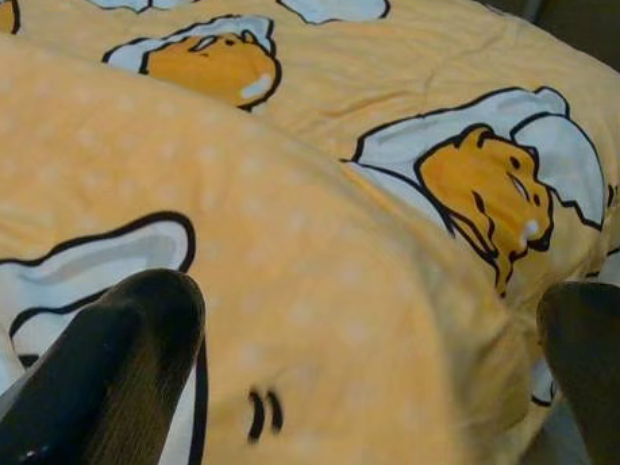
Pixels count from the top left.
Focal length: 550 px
For the point at (499, 252) and the point at (123, 120), whose distance to the camera is larger?
Answer:
the point at (499, 252)
Roughly how far is the point at (499, 252) from the point at (343, 0) in the actual scene? Measure in inches. Say it as you would aloud.
Answer:
fifteen inches
depth check: the point at (74, 226) vs the point at (388, 4), which is farther
Answer:
the point at (388, 4)
Can you tell how far the point at (343, 0) is from the camera? Measure in inches. Say it as you would aloud.
Answer:
twenty-five inches
Report the point-to-point distance between the point at (123, 120) and the point at (74, 226). Measure in inches. Say it as you would aloud.
Answer:
three inches
How far does the camera sit from the point at (66, 348)? Measure in inches. Say it as you would aloud.
Answer:
three inches
how far is it the point at (73, 335) to the point at (388, 4)
Measure in inches. Say it as you would aloud.
Answer:
twenty-six inches
